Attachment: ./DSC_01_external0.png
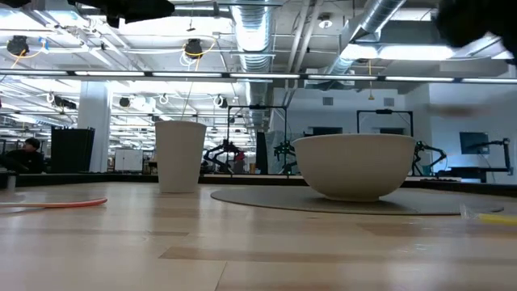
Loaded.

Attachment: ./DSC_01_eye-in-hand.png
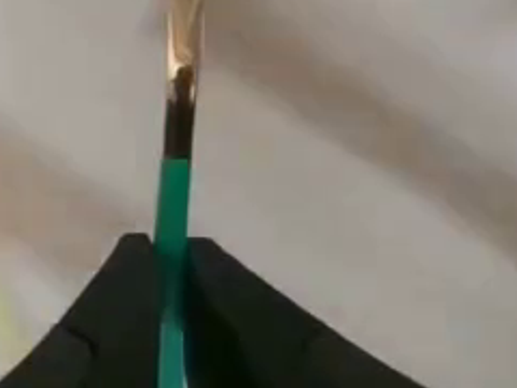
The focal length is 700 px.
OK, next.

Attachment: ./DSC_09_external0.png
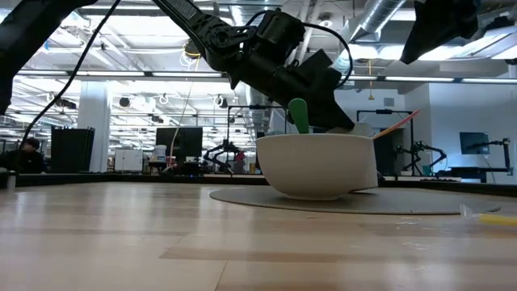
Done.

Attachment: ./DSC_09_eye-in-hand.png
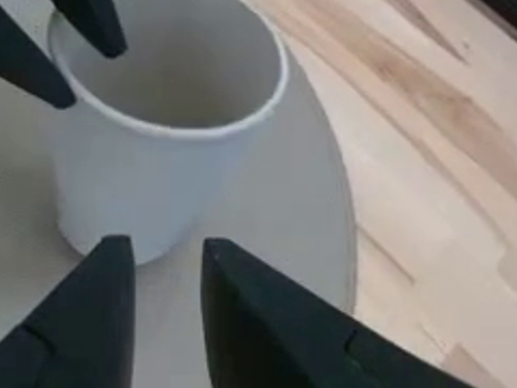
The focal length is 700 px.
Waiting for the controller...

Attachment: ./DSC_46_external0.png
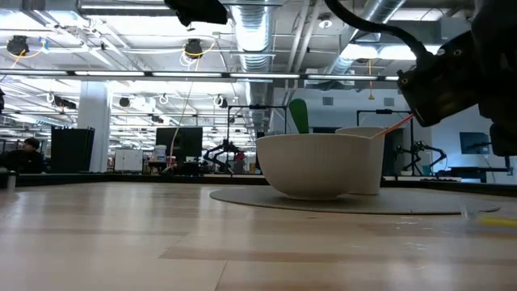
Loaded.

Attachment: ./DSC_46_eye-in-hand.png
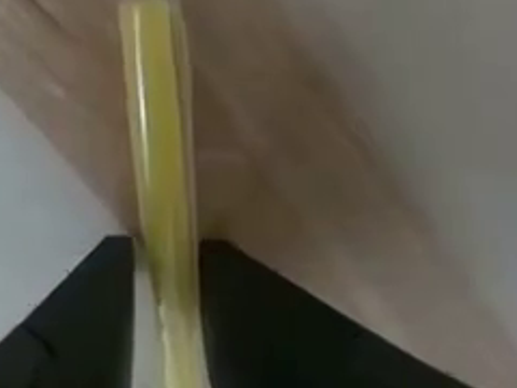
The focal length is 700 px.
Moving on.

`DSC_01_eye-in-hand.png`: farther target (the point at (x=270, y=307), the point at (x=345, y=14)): The point at (x=345, y=14).
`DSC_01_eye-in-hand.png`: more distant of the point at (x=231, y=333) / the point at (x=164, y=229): The point at (x=164, y=229).
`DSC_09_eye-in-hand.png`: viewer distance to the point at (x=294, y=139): 35.8 centimetres.
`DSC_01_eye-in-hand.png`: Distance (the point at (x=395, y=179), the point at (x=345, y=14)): 4.9 centimetres.
